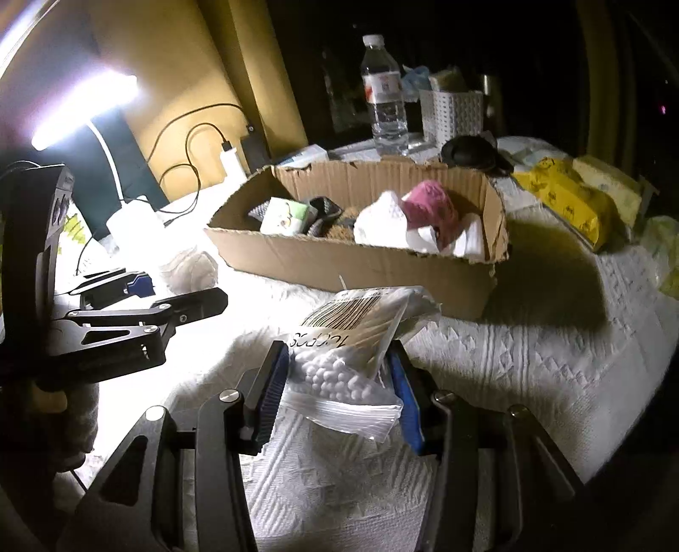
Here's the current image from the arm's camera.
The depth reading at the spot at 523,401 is 13 centimetres.
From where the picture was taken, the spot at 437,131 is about 40 centimetres away.
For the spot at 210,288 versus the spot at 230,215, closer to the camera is the spot at 210,288.
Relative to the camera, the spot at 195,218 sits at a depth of 39 centimetres.
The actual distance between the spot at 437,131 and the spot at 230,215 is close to 39 centimetres.
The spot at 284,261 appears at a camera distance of 21 centimetres.
